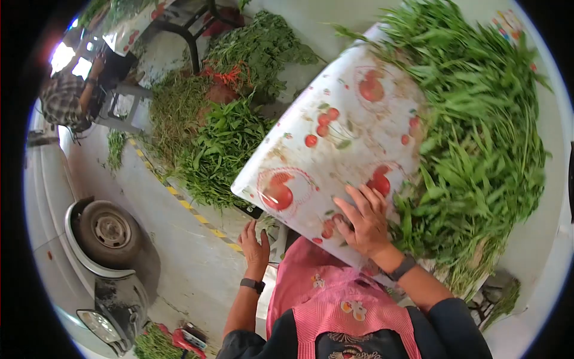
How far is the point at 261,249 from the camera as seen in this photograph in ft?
1.525

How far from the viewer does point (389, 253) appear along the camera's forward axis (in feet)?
1.132

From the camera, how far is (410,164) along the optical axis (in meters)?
0.365

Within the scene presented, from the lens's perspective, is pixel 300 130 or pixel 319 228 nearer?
pixel 300 130

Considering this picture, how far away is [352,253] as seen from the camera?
0.396m

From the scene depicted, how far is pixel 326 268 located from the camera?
1.779ft

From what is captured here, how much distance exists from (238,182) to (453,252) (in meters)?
0.591

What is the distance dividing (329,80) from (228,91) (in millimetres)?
800

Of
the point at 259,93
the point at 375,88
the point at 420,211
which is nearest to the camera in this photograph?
the point at 375,88

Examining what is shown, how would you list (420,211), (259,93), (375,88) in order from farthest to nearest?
(259,93) > (420,211) > (375,88)

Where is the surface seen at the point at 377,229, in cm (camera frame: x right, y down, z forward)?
(14.7, 9.2, 33.9)

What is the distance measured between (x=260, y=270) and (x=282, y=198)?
0.221 meters

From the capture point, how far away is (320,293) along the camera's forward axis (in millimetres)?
429

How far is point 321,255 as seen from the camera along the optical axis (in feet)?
1.994

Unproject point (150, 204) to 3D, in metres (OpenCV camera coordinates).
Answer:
(-1.205, 0.170, 1.061)

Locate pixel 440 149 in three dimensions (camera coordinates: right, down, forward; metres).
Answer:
(0.316, -0.079, 0.334)

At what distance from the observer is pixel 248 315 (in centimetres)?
33.6

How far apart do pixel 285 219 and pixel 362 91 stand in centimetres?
30.8

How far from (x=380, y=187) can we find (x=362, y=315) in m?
0.264

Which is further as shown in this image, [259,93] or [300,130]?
[259,93]

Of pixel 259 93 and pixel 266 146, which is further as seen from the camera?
pixel 259 93

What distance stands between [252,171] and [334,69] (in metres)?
0.272

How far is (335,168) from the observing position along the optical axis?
35.7cm
